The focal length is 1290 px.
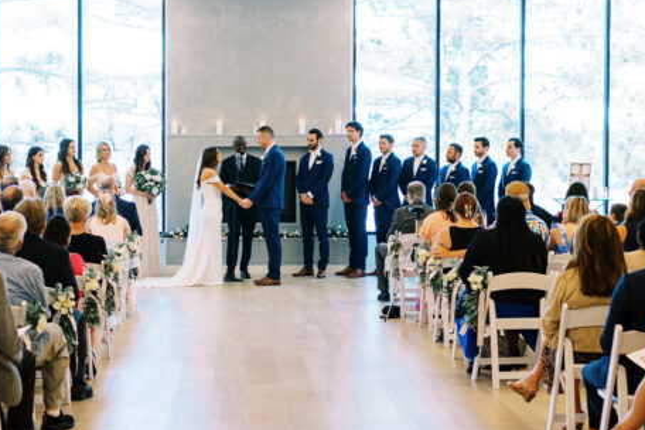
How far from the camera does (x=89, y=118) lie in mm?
18094

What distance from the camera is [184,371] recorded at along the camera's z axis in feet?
30.2

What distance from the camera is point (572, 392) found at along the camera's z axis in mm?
6836

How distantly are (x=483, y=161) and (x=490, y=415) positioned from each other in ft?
30.6

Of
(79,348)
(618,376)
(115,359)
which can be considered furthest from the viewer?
(115,359)

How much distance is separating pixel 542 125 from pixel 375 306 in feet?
20.7

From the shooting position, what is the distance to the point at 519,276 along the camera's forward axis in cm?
838

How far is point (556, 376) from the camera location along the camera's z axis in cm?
697

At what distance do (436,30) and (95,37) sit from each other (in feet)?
15.8

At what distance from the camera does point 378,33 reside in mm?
18308

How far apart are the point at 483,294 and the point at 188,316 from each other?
428cm

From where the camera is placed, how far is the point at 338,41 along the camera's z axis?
17625 millimetres

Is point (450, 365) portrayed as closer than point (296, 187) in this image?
Yes

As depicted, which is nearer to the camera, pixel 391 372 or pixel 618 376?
pixel 618 376

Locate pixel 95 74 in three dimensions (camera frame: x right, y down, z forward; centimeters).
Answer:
(-323, -200, 1813)

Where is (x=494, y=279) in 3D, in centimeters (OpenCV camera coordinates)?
(109, 41, 829)

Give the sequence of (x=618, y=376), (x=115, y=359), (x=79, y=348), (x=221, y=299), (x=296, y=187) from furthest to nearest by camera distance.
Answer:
1. (x=296, y=187)
2. (x=221, y=299)
3. (x=115, y=359)
4. (x=79, y=348)
5. (x=618, y=376)

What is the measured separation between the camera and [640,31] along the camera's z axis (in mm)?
18756

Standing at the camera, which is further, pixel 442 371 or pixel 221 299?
pixel 221 299

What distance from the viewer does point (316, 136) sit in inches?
642

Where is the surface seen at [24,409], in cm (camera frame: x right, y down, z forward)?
(-147, 96, 628)

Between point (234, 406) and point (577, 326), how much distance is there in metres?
2.29

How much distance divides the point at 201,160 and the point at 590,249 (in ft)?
31.5
